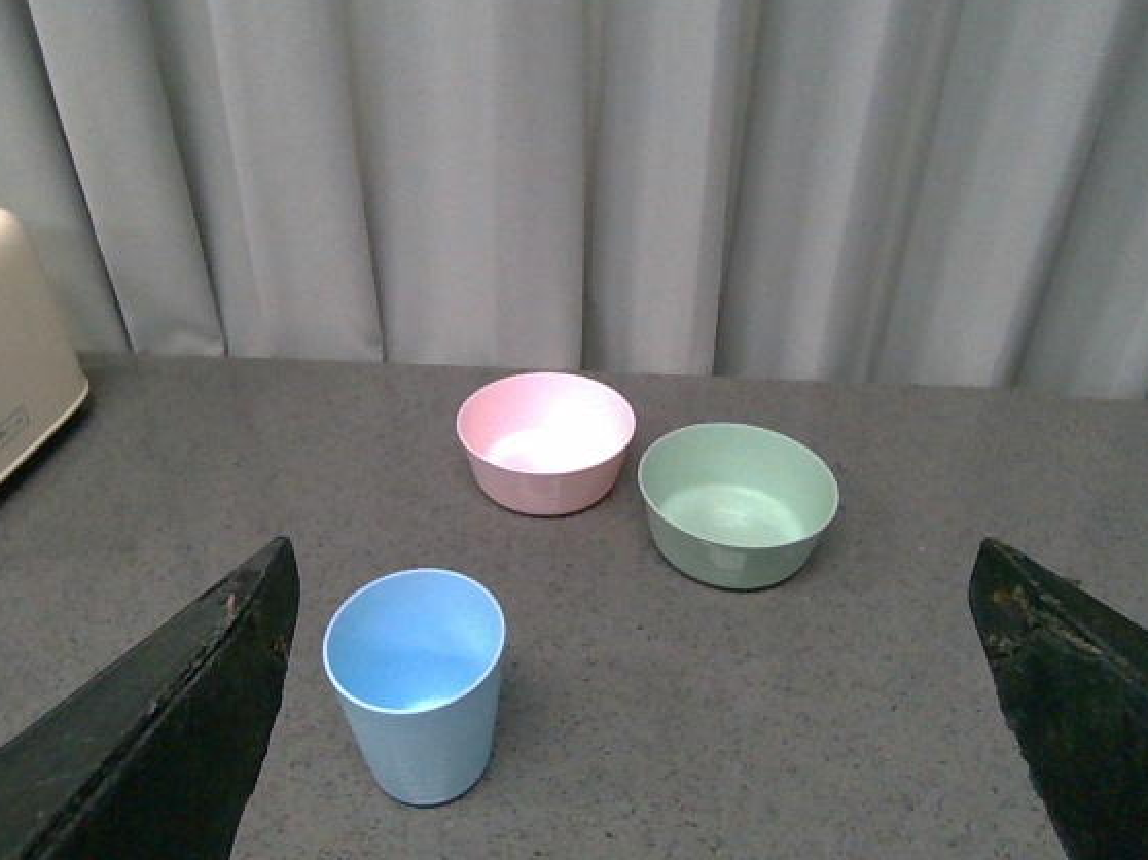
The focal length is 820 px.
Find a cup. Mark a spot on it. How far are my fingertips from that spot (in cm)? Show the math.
Where the fingertips would meet: at (615, 560), depth ≈ 10.0 cm
Cup: at (414, 642), depth ≈ 39.4 cm
Forward = object depth − fingertip depth = 39.4 − 10.0 = 29.4 cm
Right of the fingertips ≈ -7.3 cm
Down from the fingertips ≈ 10.6 cm
Total distance = √(forward² + right² + down²) = √(29.4² + (-7.3)² + 10.6²) = 32.1 cm
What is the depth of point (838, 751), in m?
0.39
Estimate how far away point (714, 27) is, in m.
0.56
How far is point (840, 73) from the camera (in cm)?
58.7
